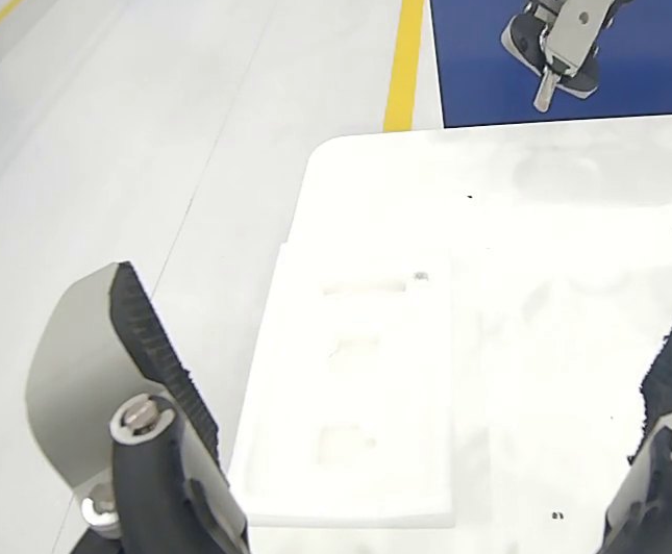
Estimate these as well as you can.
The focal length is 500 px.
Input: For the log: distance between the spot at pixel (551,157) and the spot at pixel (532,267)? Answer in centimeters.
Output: 18.9 cm.
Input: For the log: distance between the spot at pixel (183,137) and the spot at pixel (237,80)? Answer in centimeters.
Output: 35.3 cm.
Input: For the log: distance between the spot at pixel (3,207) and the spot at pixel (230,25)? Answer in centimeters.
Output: 121.9 cm.
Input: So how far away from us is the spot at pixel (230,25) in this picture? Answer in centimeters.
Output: 237.2 cm.
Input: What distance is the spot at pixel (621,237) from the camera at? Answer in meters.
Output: 0.540 m.
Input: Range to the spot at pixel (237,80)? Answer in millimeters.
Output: 2077 mm.
